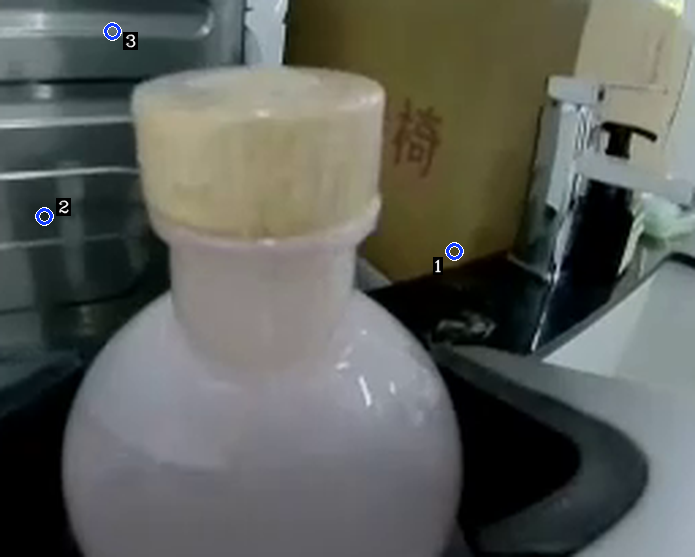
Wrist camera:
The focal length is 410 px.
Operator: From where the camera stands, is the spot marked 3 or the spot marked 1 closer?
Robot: The spot marked 3
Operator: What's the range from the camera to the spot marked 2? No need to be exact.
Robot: 36 centimeters
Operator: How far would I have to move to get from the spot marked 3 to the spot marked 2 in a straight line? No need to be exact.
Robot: 22 centimeters
